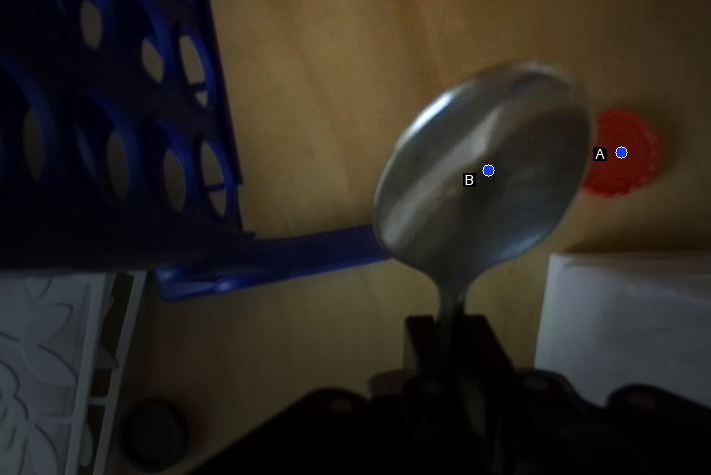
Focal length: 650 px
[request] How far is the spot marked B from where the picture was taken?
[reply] About 13.6 cm
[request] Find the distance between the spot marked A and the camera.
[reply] About 24.2 cm
